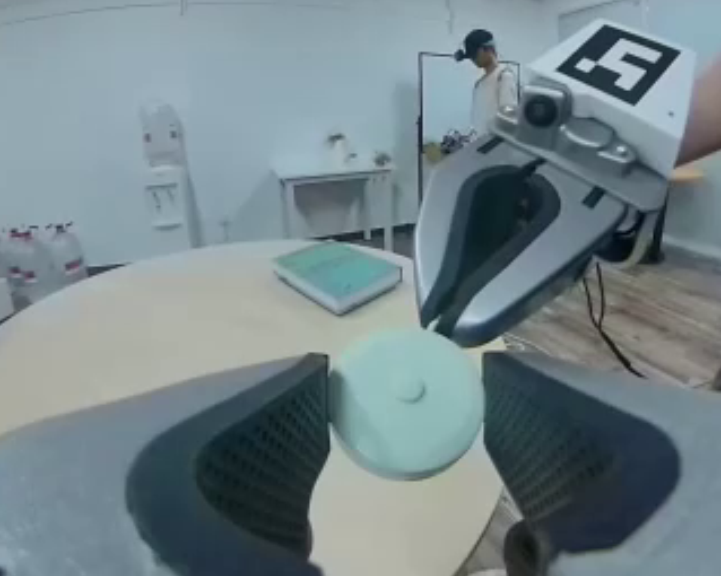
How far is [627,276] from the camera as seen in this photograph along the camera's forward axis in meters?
2.107

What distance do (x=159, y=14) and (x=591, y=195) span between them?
3168 mm

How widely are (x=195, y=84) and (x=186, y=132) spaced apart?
38.3 centimetres

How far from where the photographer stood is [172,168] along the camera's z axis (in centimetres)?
229.0

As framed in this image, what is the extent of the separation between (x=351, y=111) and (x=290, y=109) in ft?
1.809

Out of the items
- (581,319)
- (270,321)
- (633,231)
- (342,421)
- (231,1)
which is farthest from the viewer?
(231,1)

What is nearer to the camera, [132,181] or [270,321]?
[270,321]

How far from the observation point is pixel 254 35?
2.216m

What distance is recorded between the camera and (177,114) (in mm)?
2286

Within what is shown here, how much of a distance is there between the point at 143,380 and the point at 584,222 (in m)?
0.588

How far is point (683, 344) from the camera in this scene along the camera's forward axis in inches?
54.97

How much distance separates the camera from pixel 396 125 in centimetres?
293.0

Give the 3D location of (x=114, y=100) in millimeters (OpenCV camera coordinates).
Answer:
(-1951, -1286, 2087)

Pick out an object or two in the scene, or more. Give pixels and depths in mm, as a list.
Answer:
- disc (405, 409): 103 mm

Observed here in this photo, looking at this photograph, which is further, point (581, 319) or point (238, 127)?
point (238, 127)

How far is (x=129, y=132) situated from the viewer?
87.68 inches

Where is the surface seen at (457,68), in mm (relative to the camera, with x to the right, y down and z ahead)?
(879, -1987, 2599)

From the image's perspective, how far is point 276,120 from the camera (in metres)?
2.571
